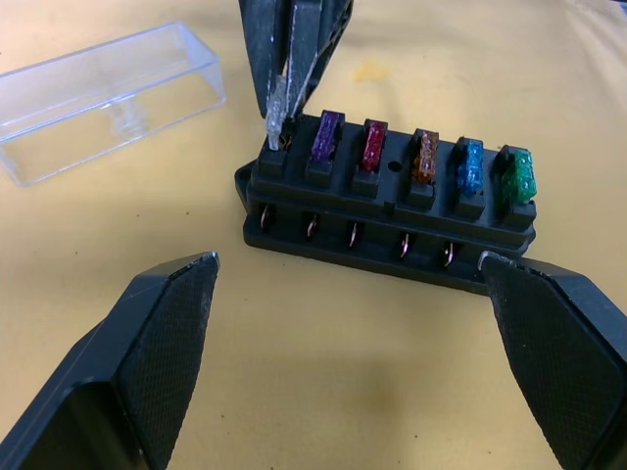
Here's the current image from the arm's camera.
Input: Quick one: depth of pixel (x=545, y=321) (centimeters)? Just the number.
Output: 7.5
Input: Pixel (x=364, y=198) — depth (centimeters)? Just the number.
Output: 12.3
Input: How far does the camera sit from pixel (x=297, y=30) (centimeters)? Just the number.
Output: 10.8
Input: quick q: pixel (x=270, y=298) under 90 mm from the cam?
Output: No
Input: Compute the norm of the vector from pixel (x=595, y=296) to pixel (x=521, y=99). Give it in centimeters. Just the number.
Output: 16.7
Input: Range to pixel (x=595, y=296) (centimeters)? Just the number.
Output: 7.0
